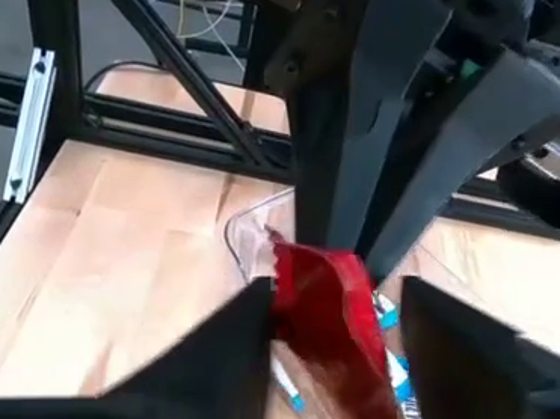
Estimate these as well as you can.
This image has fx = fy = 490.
* **line length the packet at (332, 324) to the point at (71, 27):** 48.5 cm
* **the packet at (332, 324)-the point at (94, 327) closer to camera:** the packet at (332, 324)
* **camera range to the point at (524, 342):** 7.1 cm
* **the point at (40, 91) depth (from camera):** 49.6 cm
* **more distant of the point at (201, 33) / the point at (118, 79):** the point at (201, 33)
* **the point at (71, 27) camera range:** 48.2 cm
* **the point at (524, 342) distance from the point at (40, 91):** 52.6 cm
